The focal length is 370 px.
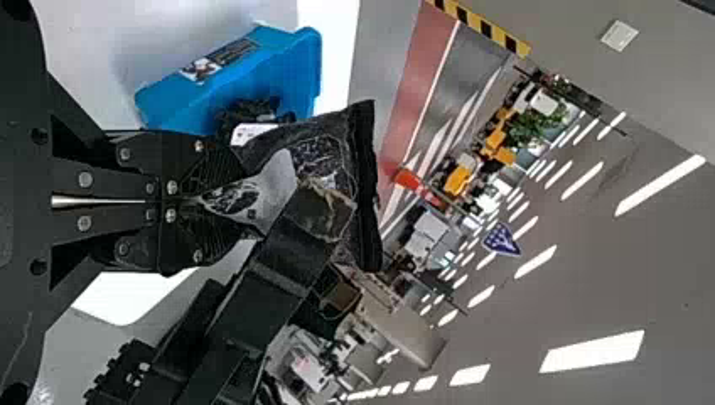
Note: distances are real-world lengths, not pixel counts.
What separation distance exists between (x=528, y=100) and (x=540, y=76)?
874mm

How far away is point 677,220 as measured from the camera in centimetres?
320.6

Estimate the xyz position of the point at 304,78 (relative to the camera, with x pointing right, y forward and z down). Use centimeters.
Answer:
(-7.3, 49.6, -16.7)

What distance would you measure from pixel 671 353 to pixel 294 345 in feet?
15.612

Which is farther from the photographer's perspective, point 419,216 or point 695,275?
point 419,216

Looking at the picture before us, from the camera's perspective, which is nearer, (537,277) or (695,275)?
(695,275)

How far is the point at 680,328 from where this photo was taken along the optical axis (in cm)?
232.8

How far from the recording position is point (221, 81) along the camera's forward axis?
1.216 ft

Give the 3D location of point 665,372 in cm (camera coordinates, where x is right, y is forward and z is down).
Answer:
(185.3, 218.3, 103.3)

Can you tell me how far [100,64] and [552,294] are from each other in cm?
478.1

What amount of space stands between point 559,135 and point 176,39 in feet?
35.704

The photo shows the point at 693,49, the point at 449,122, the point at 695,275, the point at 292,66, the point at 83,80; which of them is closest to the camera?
the point at 83,80

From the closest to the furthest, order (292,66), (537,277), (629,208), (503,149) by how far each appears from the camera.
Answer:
(292,66), (629,208), (537,277), (503,149)

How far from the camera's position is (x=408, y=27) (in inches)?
101.91

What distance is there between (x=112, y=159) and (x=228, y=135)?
0.353 meters

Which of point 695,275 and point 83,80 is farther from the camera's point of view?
point 695,275

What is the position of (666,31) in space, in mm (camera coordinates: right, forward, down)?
(1500, 1757, -826)

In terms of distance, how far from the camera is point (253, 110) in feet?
1.576

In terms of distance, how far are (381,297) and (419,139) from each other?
3508 mm

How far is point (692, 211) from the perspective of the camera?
122.39 inches

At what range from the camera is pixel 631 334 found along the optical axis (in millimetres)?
2639

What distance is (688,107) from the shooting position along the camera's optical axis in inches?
74.37

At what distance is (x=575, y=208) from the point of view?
569.7 centimetres
